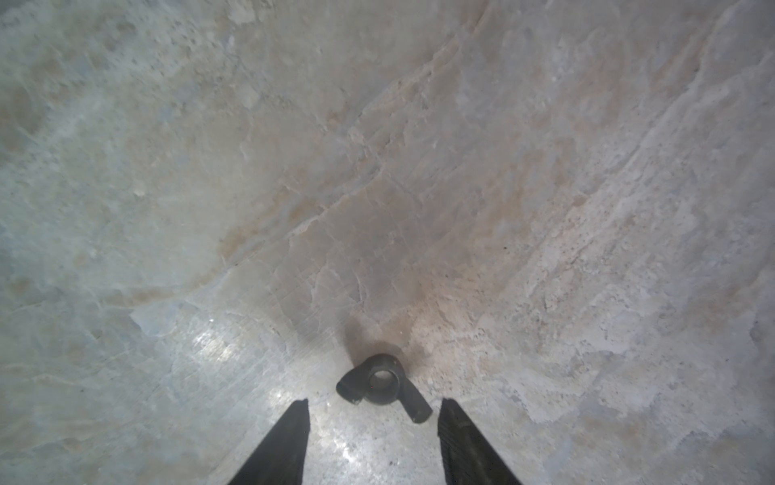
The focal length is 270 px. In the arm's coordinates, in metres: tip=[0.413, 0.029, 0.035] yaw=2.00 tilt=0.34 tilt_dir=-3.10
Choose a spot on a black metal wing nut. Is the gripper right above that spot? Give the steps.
Black metal wing nut: pixel (382, 382)
Spot straight below the gripper: (366, 376)
Error right in the picture ≈ 0.008 m
Error up in the picture ≈ -0.005 m
Picture right, in the arm's axes = (cos(yaw), sin(yaw)) = (cos(2.00), sin(2.00)) = (-0.416, 0.909)
Picture up, in the arm's axes = (-sin(yaw), cos(yaw)) = (-0.909, -0.416)
Move = error right × picture right + error up × picture up = 0.008 × (-0.416, 0.909) + (-0.005) × (-0.909, -0.416) = (0.001, 0.009) m
Target = tip + move = (0.413, 0.029) + (0.001, 0.009) = (0.414, 0.038) m
Distance to move = √(0.001² + 0.009²) = 0.009 m
Lined up (within 0.02 m)? 0.009 < 0.02, so yes
